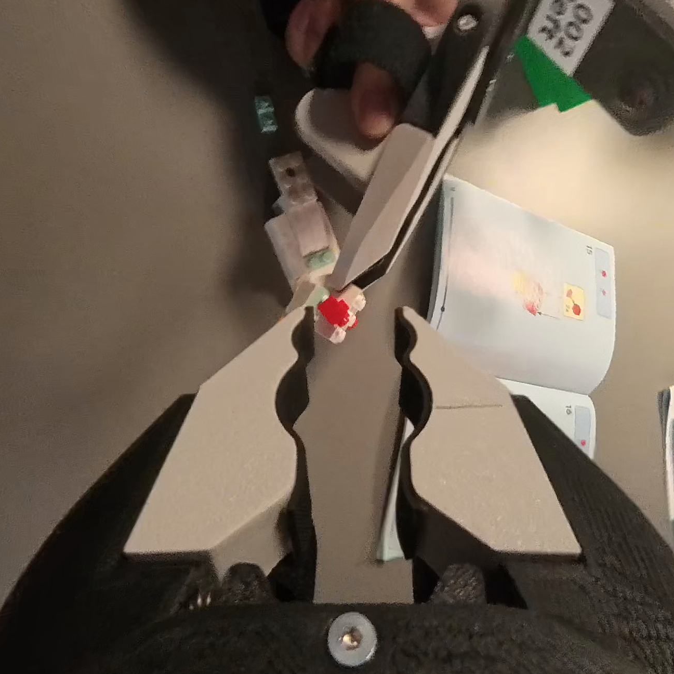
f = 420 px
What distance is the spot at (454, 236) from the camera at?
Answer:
~0.263m
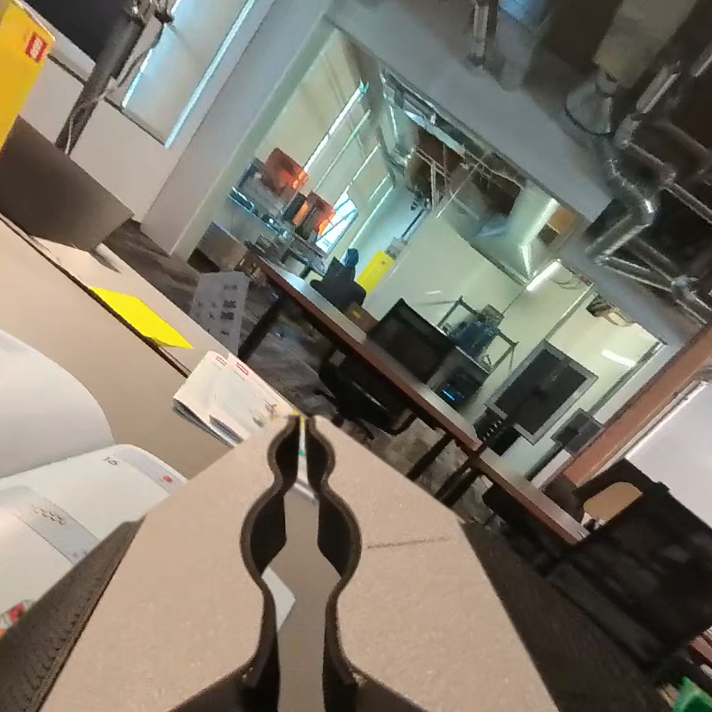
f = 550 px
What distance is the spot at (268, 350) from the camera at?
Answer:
~4.709m
